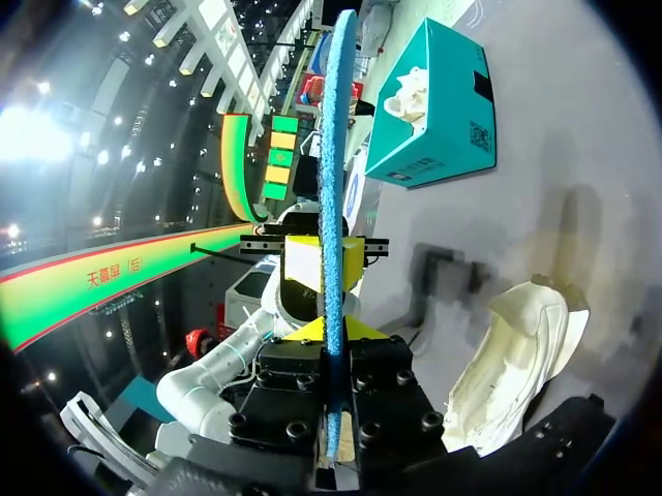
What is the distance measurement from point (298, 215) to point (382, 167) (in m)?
0.321

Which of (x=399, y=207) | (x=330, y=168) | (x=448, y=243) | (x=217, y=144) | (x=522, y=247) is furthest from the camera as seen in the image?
(x=217, y=144)

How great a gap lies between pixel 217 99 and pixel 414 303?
759.9cm

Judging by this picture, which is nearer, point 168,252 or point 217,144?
point 168,252

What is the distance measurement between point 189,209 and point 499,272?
737.2cm

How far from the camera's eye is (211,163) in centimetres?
602.6

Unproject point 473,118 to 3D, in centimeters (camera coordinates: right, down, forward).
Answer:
(21.2, -18.5, 25.3)

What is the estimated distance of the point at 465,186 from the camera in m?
0.349

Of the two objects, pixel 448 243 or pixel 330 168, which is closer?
pixel 330 168

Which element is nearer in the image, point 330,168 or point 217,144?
point 330,168

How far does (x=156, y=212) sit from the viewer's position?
14.857 ft

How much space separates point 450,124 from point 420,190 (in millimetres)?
297

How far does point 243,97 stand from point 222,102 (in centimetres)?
84.9

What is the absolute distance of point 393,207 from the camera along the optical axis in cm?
72.3

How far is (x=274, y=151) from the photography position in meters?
7.177

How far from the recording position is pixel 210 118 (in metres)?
5.262

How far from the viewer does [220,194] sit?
6851 mm

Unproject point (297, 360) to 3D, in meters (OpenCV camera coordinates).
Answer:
(-0.014, 0.045, 0.071)

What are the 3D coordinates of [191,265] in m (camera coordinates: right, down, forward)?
(-4.638, 0.874, 5.949)

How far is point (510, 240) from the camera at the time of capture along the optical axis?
0.755ft

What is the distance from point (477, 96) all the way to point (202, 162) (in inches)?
287.41

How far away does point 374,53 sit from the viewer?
182.51 inches

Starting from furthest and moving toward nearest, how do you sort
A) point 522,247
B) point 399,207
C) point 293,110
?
point 293,110, point 399,207, point 522,247
